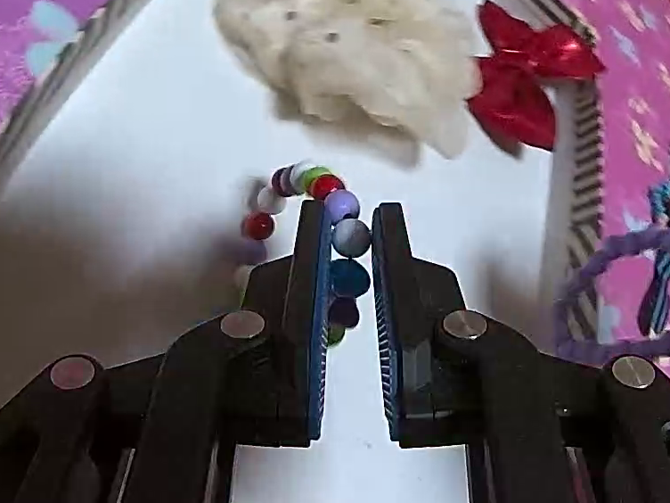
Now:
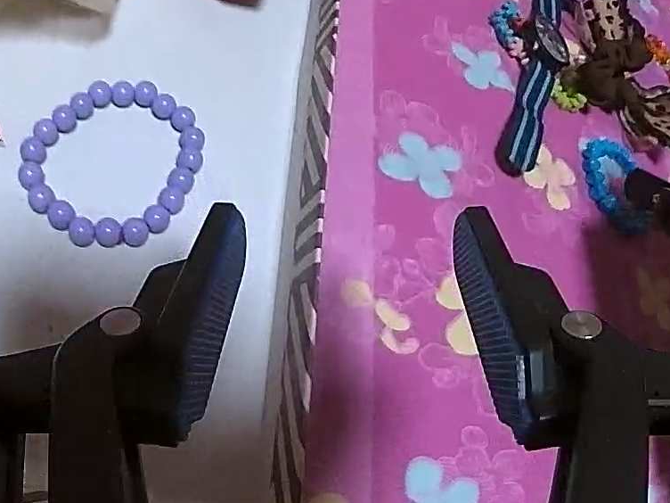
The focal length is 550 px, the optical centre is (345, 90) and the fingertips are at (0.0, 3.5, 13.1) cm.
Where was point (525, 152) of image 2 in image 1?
[658, 322]
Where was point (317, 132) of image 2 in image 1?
[583, 303]
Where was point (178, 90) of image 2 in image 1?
[473, 233]
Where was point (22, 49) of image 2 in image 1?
[347, 161]
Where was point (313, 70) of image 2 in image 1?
[569, 239]
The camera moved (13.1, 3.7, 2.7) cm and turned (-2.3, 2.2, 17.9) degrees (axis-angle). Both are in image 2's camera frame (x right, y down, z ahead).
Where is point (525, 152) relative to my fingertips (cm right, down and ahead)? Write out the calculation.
In image 1: (658, 322)
Lens distortion: too large to triangulate
Depth ≈ 27.3 cm
Right of the camera ≈ 9.3 cm
Down from the camera ≈ 3.2 cm
Offset = (right, down, depth) - fingertips = (9.3, 3.2, 27.3) - (0.0, 3.5, 13.1) = (9.3, -0.3, 14.2) cm
If I closed now, would that point be between the fingertips? no
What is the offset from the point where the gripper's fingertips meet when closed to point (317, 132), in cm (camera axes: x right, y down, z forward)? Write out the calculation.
In image 1: (583, 303)
Lens distortion: too large to triangulate
Depth ≈ 19.7 cm
Right of the camera = (x - centre x) · depth / focal length = (317 - 345) · 19.7 / 550 = -1.0 cm
Down from the camera = (y - centre y) · depth / focal length = (132 - 90) · 19.7 / 550 = 1.5 cm
Offset = (right, down, depth) - fingertips = (-1.0, 1.5, 19.7) - (0.0, 3.5, 13.1) = (-1.0, -2.0, 6.6) cm
If I closed now, would that point be between the fingertips? no
